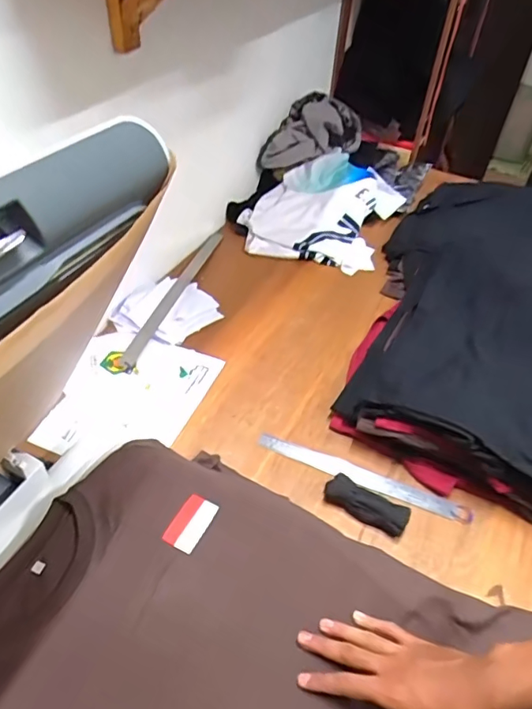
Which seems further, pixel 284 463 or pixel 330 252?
pixel 330 252

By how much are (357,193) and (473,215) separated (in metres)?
0.317

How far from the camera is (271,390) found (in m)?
0.928

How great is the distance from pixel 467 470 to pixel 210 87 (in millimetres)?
991

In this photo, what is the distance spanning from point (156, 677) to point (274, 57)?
4.236ft

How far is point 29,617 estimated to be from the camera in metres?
0.549

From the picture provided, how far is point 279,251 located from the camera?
1.232 metres

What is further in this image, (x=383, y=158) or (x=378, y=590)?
(x=383, y=158)

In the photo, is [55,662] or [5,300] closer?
[5,300]

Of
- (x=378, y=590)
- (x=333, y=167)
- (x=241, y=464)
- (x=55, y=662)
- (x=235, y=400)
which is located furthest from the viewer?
(x=333, y=167)

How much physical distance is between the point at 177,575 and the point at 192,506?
8.3cm

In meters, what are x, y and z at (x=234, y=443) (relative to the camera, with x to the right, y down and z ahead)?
(-0.051, 0.146, 0.849)

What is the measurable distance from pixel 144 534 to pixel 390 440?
0.402 m

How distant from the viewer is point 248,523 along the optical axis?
64.4cm

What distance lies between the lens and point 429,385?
0.832 metres

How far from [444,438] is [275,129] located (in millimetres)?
993

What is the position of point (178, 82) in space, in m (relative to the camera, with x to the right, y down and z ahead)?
(-0.182, -0.567, 1.079)

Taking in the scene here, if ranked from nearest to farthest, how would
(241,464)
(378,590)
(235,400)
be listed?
(378,590) < (241,464) < (235,400)

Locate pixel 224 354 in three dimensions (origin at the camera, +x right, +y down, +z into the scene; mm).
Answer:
(-79, -1, 986)

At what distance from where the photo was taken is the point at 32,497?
0.658m

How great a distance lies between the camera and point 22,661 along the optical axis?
0.522m

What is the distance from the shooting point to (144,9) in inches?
30.05

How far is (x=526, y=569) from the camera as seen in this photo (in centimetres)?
73.9
